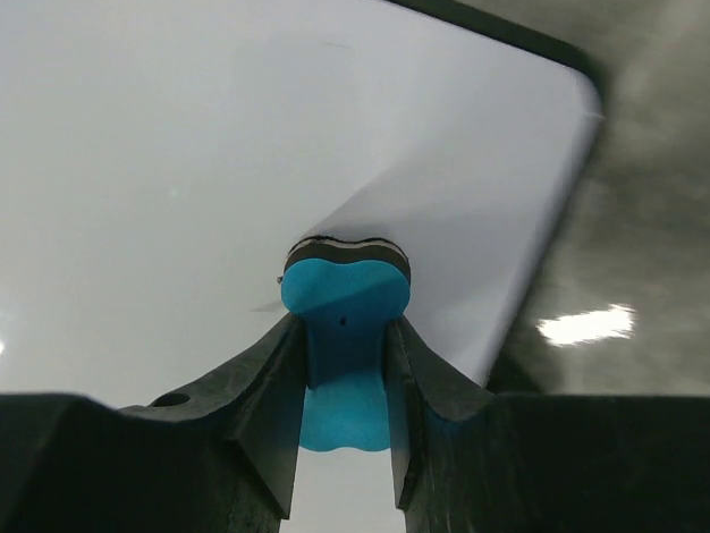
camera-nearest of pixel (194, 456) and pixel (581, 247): Pixel (194, 456).
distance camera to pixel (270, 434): 0.085 m.
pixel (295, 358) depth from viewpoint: 0.117 m.
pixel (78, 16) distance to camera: 0.122 m.
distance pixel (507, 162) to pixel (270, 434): 0.110 m.
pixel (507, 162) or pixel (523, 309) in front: Pixel (507, 162).
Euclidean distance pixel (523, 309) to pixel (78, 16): 0.175 m.
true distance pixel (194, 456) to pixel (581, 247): 0.148 m.
